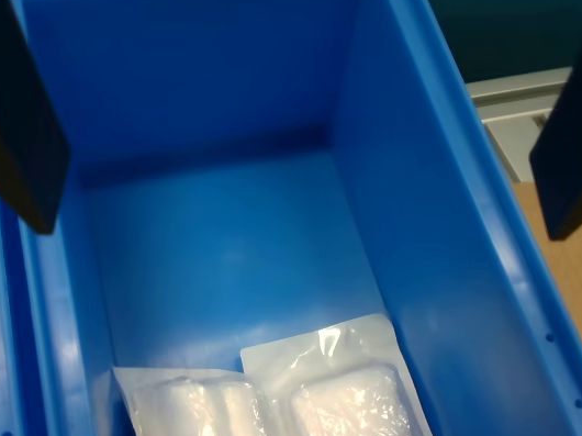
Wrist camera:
Is the camera closer to the spot at pixel x=511, y=113 than to the spot at pixel x=312, y=82? Answer in JSON.
Answer:
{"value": false}
in the picture how much farther away the spot at pixel x=533, y=24 is than the spot at pixel x=265, y=89
Answer in millimeters. Roughly is fine. Answer in JSON.
Answer:
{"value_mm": 108}
Now find how far the spot at pixel x=103, y=391 is from the spot at pixel x=312, y=82. Answer in millimeters. Roughly is fine. Answer in JSON.
Answer:
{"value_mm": 181}
Does the spot at pixel x=103, y=391 or the spot at pixel x=125, y=227 sit farther from the camera? Answer in JSON.
Answer:
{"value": "spot at pixel x=125, y=227"}
Give me the depth of the spot at pixel x=527, y=391. Answer in millimeters. Roughly is fine. Answer in JSON.
Answer:
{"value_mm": 213}
Calculate the distance from the spot at pixel x=265, y=89 to the spot at pixel x=527, y=391. Answer in millimeters. Roughly is fine. Answer in JSON.
Answer:
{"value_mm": 184}
